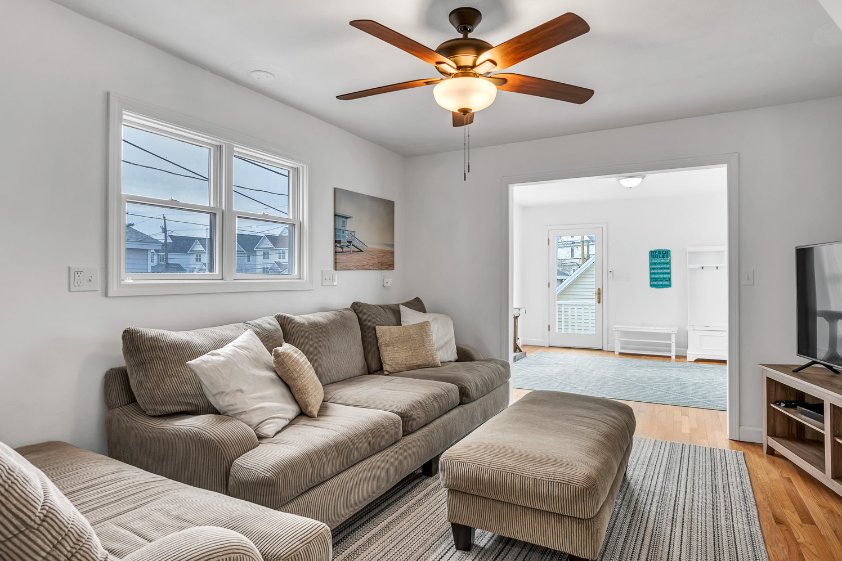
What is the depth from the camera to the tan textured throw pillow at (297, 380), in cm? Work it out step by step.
Opposite edges: (273, 348), (317, 415)
Actual size across the line of sight: about 42.8 cm
Size in pixels = sqrt((317 - 273)^2 + (415 - 348)^2) = 80 px
Focal length: about 480 px
Depth = focal length * actual size / size in pixels = 480 * 42.8 / 80 = 256.8 cm
